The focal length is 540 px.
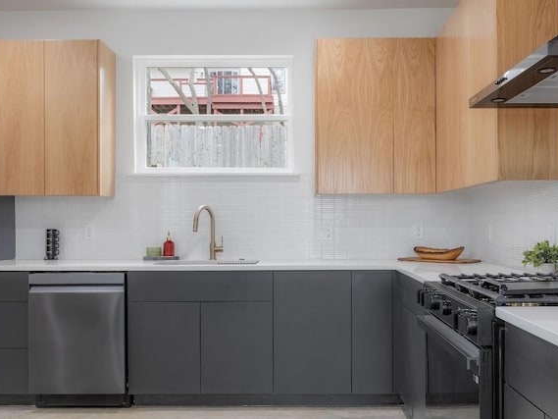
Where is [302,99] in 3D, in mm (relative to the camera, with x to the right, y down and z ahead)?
(167, -779, 3842)

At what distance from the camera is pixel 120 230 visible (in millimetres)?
3863

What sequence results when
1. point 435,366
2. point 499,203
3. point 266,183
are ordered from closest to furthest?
point 435,366
point 499,203
point 266,183

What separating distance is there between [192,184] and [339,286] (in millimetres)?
1306

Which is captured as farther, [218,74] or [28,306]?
[218,74]

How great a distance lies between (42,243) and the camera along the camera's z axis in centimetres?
387

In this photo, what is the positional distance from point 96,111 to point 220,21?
1082mm

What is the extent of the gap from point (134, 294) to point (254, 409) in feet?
3.30

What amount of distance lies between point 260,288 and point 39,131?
178cm

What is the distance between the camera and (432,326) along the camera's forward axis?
7.18 feet

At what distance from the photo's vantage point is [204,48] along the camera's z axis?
12.7ft

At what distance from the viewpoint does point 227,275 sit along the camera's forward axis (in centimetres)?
328

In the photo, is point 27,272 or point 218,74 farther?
point 218,74

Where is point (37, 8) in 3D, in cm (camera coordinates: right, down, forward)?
(-169, -141, 383)

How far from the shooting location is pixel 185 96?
13.0 feet

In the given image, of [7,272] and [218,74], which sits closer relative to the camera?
[7,272]

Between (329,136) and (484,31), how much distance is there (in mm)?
1260

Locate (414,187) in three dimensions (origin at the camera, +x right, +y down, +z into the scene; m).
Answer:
(0.89, -0.14, 3.55)

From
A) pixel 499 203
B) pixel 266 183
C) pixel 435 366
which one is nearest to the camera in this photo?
pixel 435 366

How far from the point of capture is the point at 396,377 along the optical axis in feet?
10.6

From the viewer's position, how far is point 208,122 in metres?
3.95

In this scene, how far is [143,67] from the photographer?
12.9ft

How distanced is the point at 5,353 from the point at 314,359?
74.0 inches
